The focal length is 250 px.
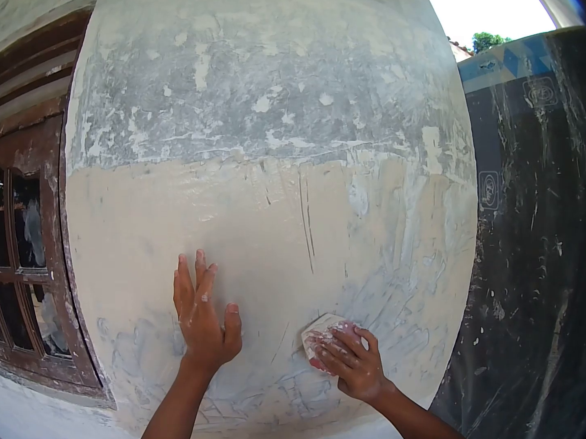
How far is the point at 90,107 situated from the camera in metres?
0.28

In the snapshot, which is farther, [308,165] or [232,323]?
[308,165]

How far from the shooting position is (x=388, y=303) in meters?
0.46

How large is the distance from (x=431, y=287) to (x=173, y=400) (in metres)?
0.55

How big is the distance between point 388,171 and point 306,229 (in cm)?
19.4

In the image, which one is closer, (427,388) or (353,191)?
(353,191)

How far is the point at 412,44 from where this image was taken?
44.6cm

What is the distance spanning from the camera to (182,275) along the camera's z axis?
1.033 feet

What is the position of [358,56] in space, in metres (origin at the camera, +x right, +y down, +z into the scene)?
(0.141, -0.324, 0.411)

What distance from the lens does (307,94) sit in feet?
1.28

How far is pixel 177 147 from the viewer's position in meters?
0.34

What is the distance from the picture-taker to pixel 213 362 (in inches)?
11.68

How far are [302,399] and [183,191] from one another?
1.562 ft

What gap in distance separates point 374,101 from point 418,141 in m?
0.13

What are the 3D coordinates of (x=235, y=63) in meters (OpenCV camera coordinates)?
(-0.085, -0.260, 0.349)

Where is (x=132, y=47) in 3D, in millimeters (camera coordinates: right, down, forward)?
(-262, -309, 292)

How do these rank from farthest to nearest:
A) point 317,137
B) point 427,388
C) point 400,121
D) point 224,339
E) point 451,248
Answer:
point 427,388 > point 451,248 > point 400,121 > point 317,137 > point 224,339

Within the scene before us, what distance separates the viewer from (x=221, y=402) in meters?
0.39

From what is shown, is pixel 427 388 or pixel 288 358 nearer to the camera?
pixel 288 358

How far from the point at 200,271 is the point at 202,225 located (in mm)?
84

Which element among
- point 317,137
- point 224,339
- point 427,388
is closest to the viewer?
point 224,339

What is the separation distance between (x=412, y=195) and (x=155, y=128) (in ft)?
1.57

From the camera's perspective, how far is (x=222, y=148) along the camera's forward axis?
36.0 cm
